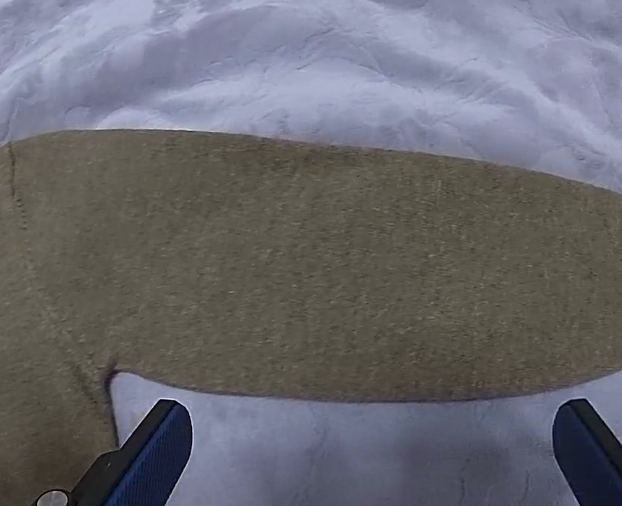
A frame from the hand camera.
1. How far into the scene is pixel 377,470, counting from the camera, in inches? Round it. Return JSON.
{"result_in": 7}
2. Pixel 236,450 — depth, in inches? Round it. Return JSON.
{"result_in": 8}
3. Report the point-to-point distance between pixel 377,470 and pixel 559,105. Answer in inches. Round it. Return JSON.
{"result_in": 8}
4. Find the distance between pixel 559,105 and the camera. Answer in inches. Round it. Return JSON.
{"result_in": 8}
